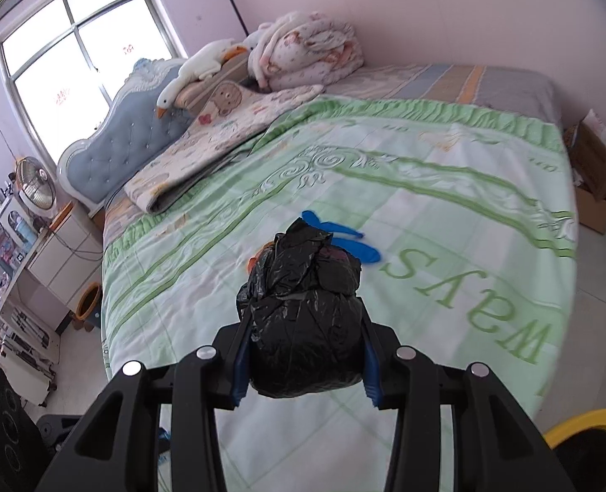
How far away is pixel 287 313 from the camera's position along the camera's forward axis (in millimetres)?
96

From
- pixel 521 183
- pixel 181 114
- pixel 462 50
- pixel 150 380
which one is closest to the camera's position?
pixel 150 380

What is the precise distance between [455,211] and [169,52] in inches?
98.32

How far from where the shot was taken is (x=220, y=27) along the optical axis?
1617 mm

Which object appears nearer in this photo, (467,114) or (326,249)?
(326,249)

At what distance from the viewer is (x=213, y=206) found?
0.584 meters

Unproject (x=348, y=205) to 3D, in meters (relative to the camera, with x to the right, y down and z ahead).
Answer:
(0.074, -0.065, 0.410)

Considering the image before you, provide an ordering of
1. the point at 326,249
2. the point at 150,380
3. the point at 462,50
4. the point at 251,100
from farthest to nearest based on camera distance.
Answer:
the point at 251,100 → the point at 462,50 → the point at 326,249 → the point at 150,380

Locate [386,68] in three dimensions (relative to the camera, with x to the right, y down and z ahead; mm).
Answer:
(488, -1040, 1182)

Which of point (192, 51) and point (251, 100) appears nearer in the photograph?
point (251, 100)

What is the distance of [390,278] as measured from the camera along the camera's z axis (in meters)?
0.285

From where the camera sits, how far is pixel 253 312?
102mm

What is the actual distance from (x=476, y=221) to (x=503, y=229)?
0.042 metres

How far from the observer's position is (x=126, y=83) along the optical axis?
4.297 ft

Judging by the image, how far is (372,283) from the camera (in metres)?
0.290

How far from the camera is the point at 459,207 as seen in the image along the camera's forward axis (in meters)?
0.313

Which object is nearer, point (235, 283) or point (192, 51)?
point (235, 283)

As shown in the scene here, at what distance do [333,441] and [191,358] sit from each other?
0.186m

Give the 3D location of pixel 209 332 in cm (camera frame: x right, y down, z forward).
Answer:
(-12.9, 11.9, 32.3)

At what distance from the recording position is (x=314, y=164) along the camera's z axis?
54.9cm

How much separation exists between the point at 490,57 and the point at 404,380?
1550 mm

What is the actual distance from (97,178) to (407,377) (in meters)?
2.101

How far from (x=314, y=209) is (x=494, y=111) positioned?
56.2cm
